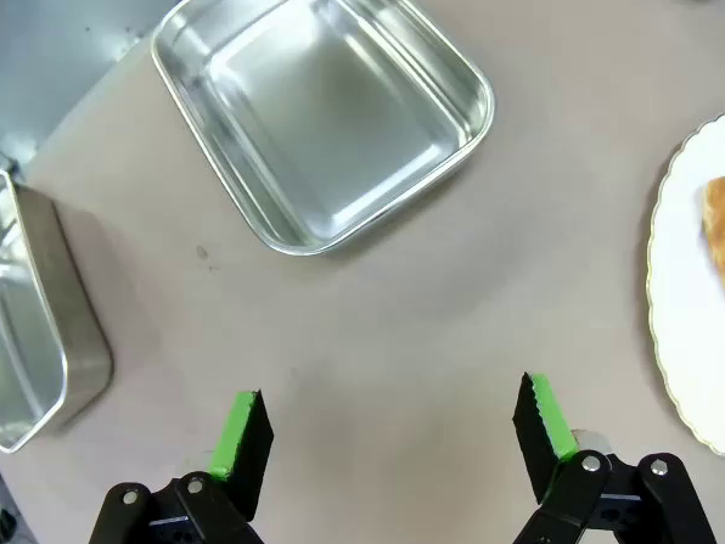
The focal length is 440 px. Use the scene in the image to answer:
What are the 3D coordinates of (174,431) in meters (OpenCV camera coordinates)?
(-0.120, 0.102, 0.253)

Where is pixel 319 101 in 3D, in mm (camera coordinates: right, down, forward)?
(-26, -103, 253)

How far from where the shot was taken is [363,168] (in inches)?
9.63

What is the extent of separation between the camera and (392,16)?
8.74 inches

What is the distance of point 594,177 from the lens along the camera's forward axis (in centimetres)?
22.5

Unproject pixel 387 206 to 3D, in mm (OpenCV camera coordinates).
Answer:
(11, -30, 200)

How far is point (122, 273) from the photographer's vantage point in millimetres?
269

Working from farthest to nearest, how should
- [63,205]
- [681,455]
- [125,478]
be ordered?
[63,205] > [125,478] > [681,455]

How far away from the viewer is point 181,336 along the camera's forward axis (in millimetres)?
257

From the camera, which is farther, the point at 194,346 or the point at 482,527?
the point at 194,346

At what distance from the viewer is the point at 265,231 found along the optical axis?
19.8cm

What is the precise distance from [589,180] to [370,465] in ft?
0.667

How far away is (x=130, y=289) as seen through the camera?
0.267 m

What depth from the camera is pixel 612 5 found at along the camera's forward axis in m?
0.231

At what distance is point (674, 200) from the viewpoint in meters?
0.202

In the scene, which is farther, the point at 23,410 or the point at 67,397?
the point at 23,410

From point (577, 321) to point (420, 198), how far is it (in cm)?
11.0

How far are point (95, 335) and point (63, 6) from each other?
1992mm

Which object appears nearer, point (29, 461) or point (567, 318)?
point (567, 318)

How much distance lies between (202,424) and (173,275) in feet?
0.311

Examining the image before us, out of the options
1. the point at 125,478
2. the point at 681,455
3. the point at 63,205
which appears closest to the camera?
the point at 681,455

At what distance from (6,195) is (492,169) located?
351 mm

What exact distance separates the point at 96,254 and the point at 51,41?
1.947m
